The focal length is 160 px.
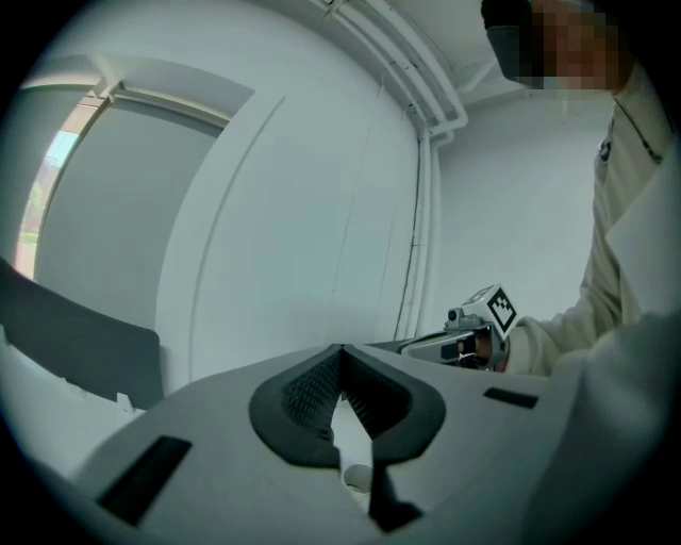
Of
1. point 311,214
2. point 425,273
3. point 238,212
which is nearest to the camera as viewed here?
point 238,212

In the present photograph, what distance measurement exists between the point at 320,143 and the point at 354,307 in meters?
0.639

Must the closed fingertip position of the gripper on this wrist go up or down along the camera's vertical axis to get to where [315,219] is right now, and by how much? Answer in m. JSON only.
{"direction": "up", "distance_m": 0.225}

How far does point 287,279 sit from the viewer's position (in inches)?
17.68

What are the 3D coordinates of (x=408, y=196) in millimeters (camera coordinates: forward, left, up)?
(858, -398, 450)

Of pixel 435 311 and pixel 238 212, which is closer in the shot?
pixel 238 212

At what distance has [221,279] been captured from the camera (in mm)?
345

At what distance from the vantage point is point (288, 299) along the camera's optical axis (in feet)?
1.467

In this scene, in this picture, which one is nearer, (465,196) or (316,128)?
(316,128)

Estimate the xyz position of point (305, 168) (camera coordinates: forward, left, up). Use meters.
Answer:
(0.483, 0.118, 0.352)

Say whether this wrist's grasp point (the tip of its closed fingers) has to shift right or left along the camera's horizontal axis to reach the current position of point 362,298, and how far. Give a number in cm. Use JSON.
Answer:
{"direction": "right", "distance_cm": 7.4}

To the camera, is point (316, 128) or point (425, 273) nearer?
point (316, 128)

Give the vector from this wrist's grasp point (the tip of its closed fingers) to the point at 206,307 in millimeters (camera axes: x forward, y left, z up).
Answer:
(210, 334, -32)

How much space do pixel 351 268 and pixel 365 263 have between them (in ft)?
0.243

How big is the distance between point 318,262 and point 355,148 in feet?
1.837

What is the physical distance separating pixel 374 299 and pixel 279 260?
15.78 inches

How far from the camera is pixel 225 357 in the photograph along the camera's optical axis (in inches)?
13.19

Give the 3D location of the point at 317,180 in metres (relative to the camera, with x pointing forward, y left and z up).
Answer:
(0.510, 0.080, 0.320)

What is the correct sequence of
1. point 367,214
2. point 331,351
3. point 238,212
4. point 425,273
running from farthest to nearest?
1. point 425,273
2. point 367,214
3. point 238,212
4. point 331,351

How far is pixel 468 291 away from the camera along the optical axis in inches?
30.81

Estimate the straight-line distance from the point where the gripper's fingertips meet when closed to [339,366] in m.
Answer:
0.018

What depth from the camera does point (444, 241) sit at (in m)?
0.936

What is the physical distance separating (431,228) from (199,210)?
3.629ft

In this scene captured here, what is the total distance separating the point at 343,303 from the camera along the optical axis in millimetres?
553

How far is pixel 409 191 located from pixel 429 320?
77.5 centimetres

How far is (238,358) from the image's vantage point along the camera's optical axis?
356 mm

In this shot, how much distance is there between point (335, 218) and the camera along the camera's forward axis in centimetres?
55.1
